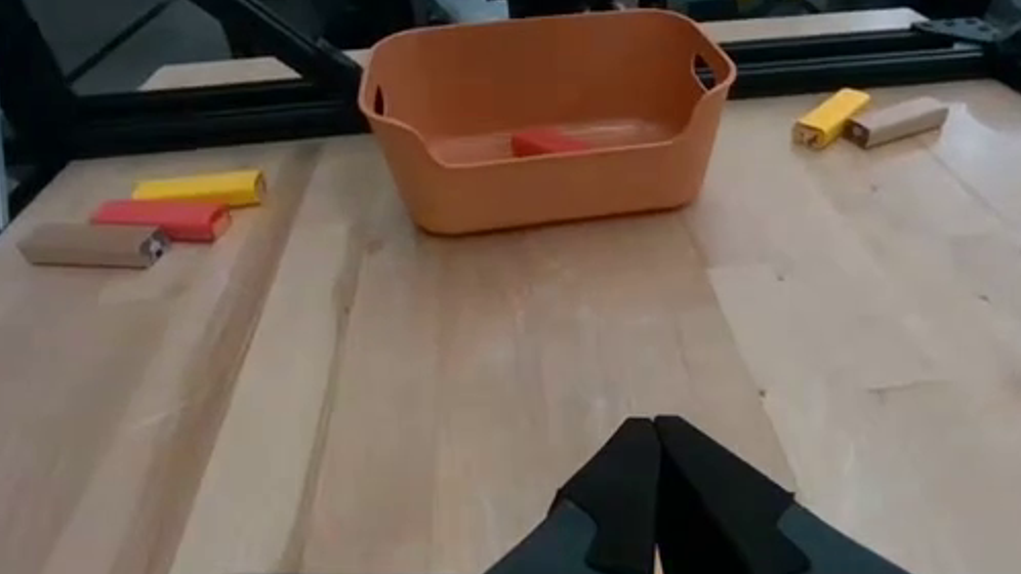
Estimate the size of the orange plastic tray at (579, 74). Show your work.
Real size ≈ 18.1 cm
Edge pixels: (377, 137), (722, 103)
Size in pixels = √((722 − 377)² + (137 − 103)²) = 347 px
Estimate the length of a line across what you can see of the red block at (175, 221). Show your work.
Real size ≈ 7.7 cm
Edge pixels: (91, 221), (228, 221)
Size in pixels = 228 − 91 = 137 px
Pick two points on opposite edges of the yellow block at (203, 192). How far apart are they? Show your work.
Real size ≈ 7.4 cm
Edge pixels: (140, 200), (265, 186)
Size in pixels = √((265 − 140)² + (200 − 186)²) = 126 px
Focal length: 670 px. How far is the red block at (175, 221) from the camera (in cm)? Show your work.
Distance from the camera = focal length × real size ÷ size in pixels = 670 × 7.7 ÷ 137 = 37.7 cm
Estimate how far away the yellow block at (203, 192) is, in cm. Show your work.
Distance from the camera = focal length × real size ÷ size in pixels = 670 × 7.4 ÷ 126 = 39.3 cm
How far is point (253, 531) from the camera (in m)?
0.246
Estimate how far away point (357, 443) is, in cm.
27.6
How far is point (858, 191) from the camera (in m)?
0.409
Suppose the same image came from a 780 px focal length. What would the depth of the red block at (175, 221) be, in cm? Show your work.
Distance from the camera = focal length × real size ÷ size in pixels = 780 × 7.7 ÷ 137 = 43.8 cm
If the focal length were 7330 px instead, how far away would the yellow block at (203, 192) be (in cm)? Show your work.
Distance from the camera = focal length × real size ÷ size in pixels = 7330 × 7.4 ÷ 126 = 430.5 cm
